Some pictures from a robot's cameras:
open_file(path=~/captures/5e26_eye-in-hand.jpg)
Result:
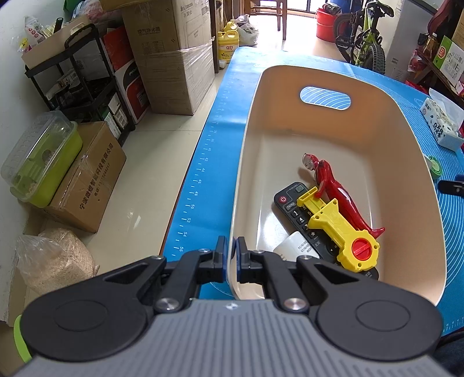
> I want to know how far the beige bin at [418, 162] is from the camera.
6.9 inches
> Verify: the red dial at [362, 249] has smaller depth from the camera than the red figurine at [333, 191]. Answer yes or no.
yes
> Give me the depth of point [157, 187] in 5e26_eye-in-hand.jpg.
32.2 inches
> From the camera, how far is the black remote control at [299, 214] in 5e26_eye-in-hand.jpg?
9.5 inches
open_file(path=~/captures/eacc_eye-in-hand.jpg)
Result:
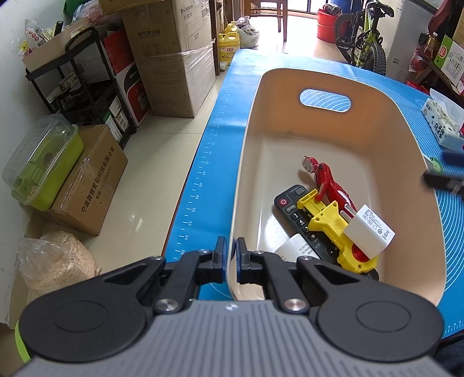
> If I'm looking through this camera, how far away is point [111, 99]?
31.0 inches
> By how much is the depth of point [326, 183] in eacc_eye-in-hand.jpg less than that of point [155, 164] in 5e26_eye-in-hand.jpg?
24.9 inches
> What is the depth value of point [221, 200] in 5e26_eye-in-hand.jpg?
11.1 inches
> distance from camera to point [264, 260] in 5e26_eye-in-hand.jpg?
3.8 inches
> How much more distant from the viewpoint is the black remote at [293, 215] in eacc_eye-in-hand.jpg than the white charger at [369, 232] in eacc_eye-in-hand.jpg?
2.9 inches
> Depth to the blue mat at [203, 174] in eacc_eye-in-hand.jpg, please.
12.2 inches
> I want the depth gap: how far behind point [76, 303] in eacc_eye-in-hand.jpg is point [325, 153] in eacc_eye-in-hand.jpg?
10.6 inches
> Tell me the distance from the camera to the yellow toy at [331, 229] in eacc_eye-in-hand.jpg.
8.1 inches
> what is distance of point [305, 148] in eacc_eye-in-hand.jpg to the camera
12.7 inches
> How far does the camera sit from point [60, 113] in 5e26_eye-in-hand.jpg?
20.6 inches
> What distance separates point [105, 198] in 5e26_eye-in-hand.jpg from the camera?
29.8 inches
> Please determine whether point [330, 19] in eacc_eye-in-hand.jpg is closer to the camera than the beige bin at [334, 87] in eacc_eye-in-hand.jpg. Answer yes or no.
no
